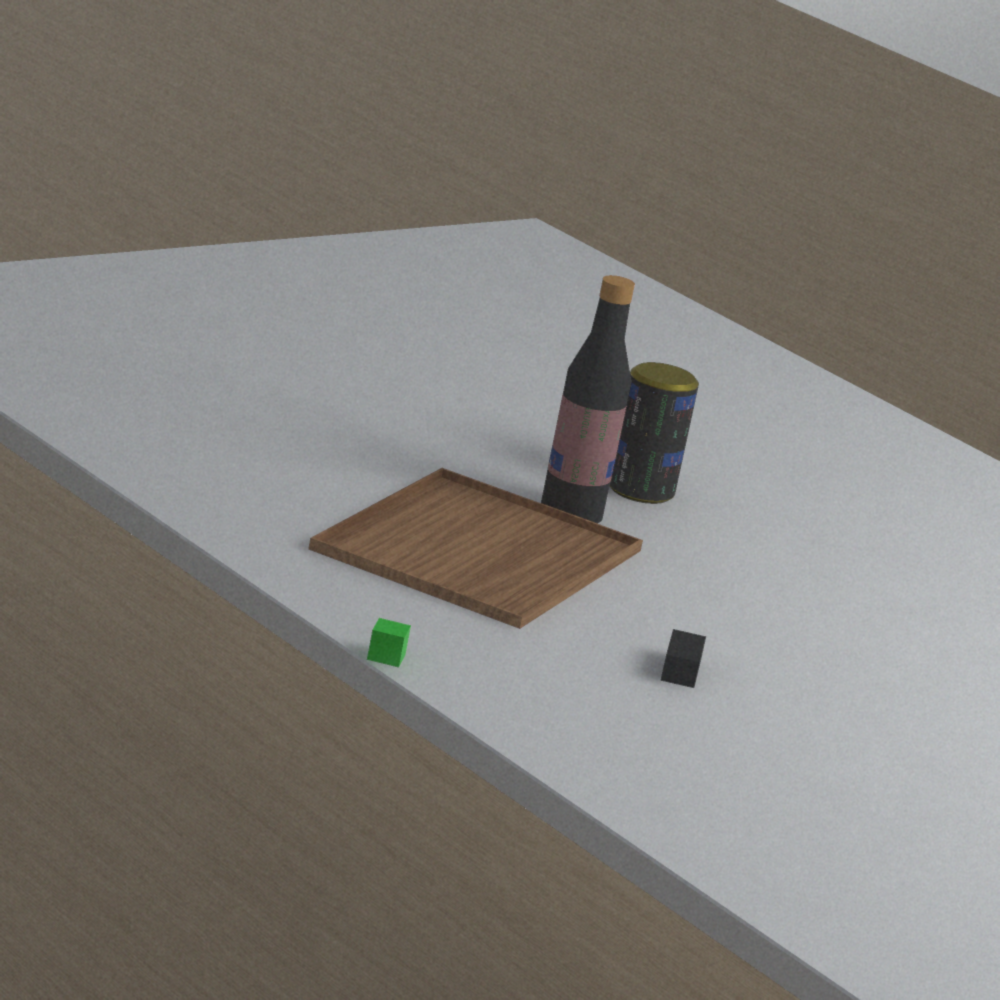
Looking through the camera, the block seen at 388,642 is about 3.0 metres away.
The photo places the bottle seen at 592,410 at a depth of 3.3 metres.
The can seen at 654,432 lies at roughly 3.4 metres from the camera.
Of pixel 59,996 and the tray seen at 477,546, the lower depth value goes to the tray seen at 477,546.
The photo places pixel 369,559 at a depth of 3.1 metres.
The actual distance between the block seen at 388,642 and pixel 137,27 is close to 4.9 metres.
